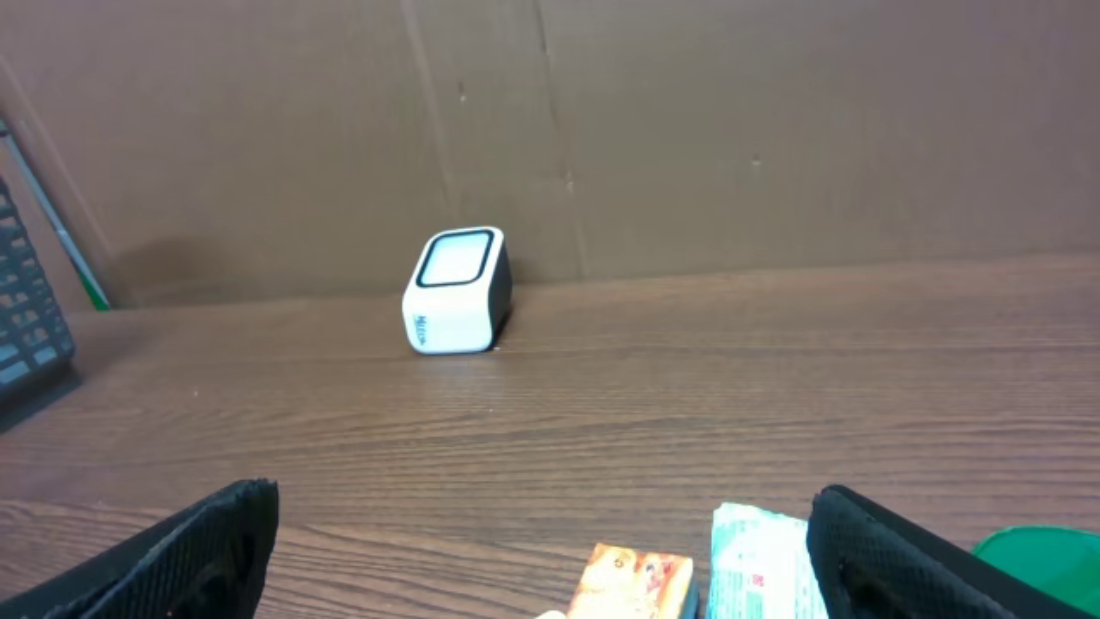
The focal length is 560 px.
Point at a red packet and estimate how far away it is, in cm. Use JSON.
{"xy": [636, 585], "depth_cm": 25.7}
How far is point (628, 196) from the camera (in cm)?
60.2
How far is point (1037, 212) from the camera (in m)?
0.506
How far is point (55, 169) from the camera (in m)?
0.823
